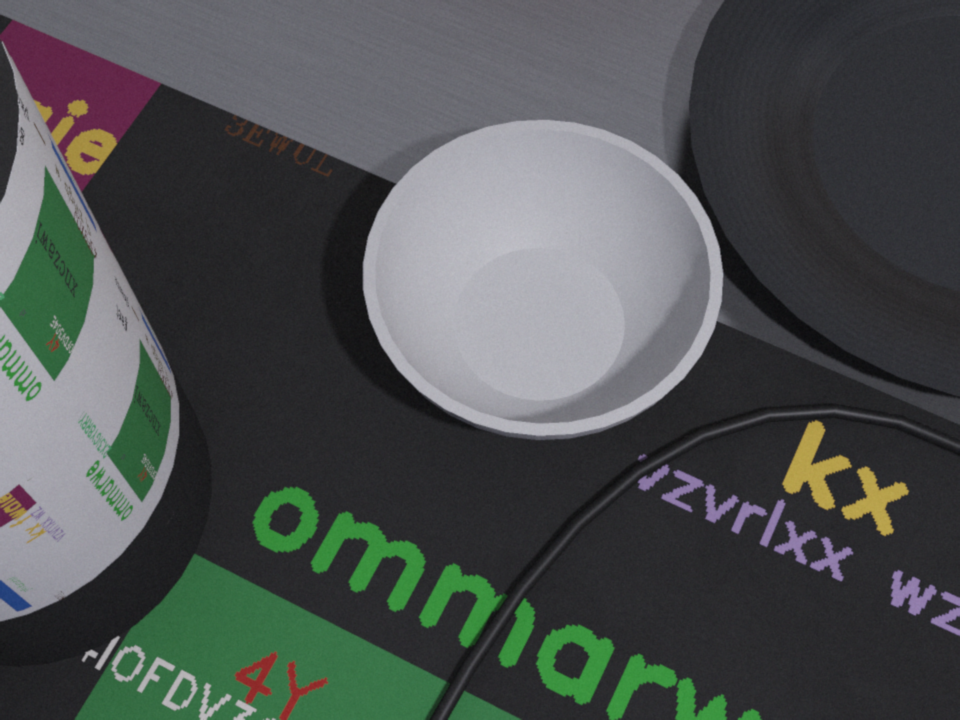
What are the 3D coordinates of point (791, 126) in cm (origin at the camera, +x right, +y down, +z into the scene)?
(8.9, -6.6, 38.2)

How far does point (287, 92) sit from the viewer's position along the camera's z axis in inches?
15.72

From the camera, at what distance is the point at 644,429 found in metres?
0.351

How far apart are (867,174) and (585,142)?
0.086 metres

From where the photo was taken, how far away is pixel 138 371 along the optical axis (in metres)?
0.274

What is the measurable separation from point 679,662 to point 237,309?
0.150m

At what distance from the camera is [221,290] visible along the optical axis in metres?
0.370

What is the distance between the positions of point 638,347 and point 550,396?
27mm

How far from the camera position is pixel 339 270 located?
1.220 ft

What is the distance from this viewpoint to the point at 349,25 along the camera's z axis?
1.344 ft

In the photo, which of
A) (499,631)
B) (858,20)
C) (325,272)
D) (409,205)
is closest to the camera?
(499,631)

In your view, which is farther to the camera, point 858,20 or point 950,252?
point 858,20

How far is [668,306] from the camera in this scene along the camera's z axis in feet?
1.149

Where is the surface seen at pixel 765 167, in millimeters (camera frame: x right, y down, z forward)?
(79, -53, 372)

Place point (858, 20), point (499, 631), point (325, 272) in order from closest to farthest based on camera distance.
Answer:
point (499, 631), point (325, 272), point (858, 20)

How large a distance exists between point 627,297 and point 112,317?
15.3cm

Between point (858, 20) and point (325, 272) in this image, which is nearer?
point (325, 272)

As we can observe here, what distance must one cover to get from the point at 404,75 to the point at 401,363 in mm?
117

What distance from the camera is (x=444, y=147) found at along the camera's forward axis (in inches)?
13.74

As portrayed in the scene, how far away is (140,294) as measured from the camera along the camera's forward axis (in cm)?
36.9

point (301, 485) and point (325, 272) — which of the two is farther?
point (325, 272)

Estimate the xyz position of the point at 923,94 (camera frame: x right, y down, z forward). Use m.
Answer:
(0.129, -0.077, 0.390)

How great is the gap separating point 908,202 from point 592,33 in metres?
0.107
